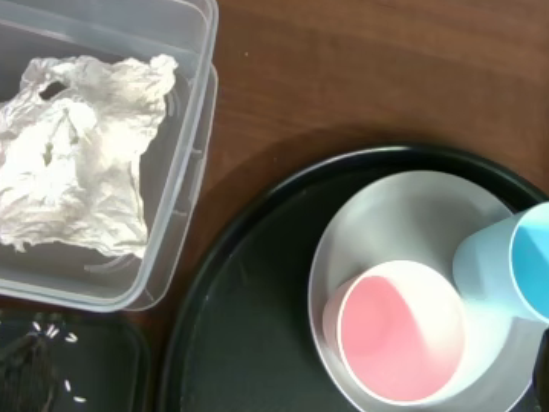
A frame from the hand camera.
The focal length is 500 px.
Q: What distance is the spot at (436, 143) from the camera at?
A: 404 mm
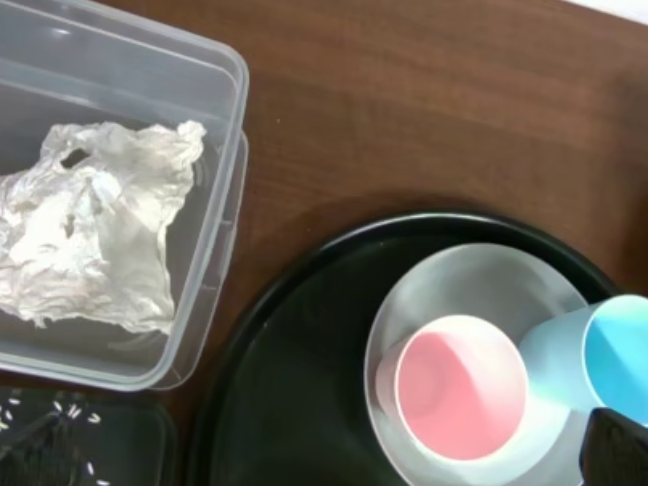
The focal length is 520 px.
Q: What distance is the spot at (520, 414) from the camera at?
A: 282 mm
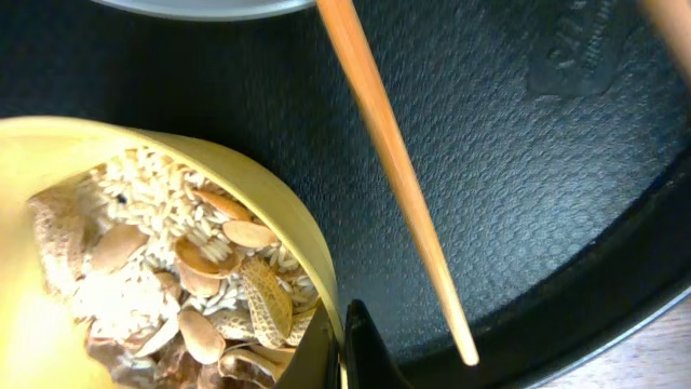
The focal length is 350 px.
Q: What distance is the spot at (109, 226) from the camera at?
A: 120 mm
